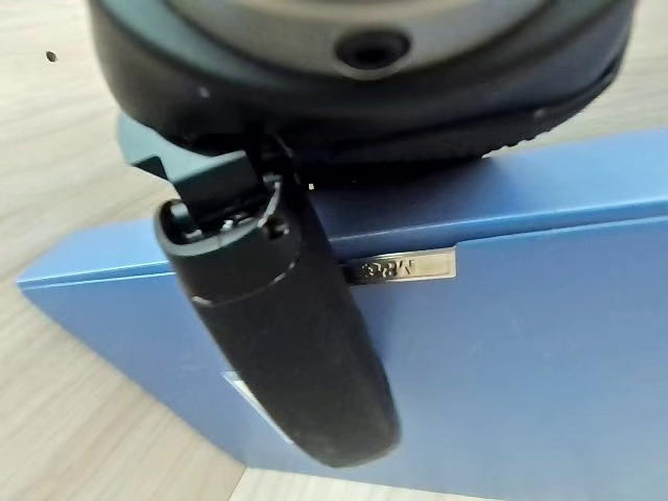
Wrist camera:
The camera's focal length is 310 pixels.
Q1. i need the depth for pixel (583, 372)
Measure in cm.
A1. ~9.9 cm

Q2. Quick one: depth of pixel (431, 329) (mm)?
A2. ~98 mm

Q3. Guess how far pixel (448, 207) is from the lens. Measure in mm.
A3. ~78 mm

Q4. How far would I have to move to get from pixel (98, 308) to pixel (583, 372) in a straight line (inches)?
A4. ~7.0 in

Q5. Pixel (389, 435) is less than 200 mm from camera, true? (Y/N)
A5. Y

